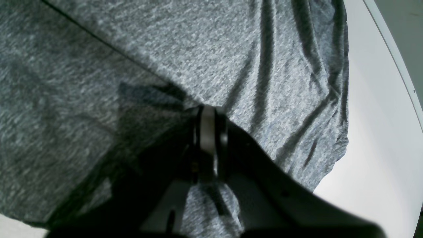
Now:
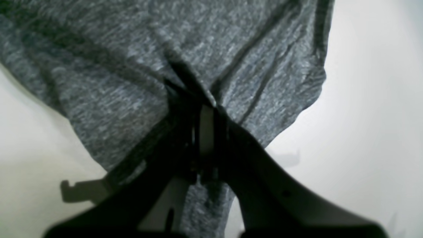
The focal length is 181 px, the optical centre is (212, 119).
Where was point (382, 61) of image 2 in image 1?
[359, 182]
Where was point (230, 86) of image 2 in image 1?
out of view
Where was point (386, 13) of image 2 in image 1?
[356, 144]
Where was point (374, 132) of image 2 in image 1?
out of view
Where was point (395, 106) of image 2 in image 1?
[371, 217]
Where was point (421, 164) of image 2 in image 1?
out of view
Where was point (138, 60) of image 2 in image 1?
out of view
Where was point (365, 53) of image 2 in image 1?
[347, 181]
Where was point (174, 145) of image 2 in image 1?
on the gripper
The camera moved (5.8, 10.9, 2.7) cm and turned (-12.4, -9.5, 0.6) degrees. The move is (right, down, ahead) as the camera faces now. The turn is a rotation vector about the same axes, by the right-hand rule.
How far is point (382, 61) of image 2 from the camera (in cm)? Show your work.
Same point in image 1: (359, 182)
Lens distortion: small
With the camera's turn undone = (359, 182) rotated by (12.4, 9.5, -0.6) degrees = (407, 145)
Shift in y = 145 − 61 = 84 px
Pixels from centre = 145 − 119 = 26 px
Depth = (focal length × move down − pixels from centre × move ahead) ÷ shift = (181 × 10.9 − 26 × 2.7) ÷ 84 = (1972.9 − 70.2) ÷ 84 = 1902.7 ÷ 84 = 22.7 cm
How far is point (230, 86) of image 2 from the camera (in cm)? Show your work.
Same point in image 1: out of view, so can't triangulate
Estimated depth ≈ 12.4 cm
